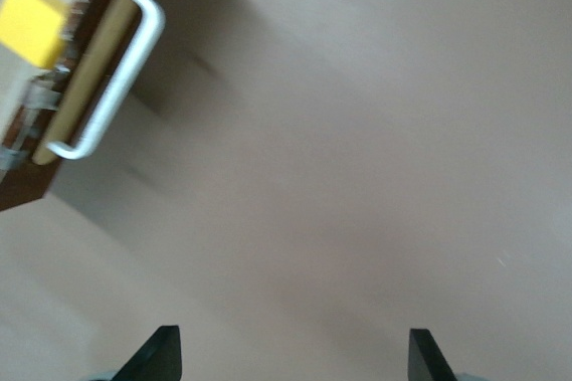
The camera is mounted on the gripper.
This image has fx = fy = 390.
What is the two-direction offset between the gripper axis and the handle? Roughly is fine. Don't use digits. left one hundred seventy-five millimetres and up one hundred forty-three millimetres
left shift needed to align gripper with the block? yes
camera to the handle distance pls
Roughly is fine. Don't use digits. three hundred forty-nine millimetres
Need the vertical delta between the gripper's pointing axis and the block in gripper coordinates. Roughly is fine. Don't use digits. up one hundred eighty-four millimetres
Is the gripper going to be short of the block even after moving 350 millimetres in the direction it points? no
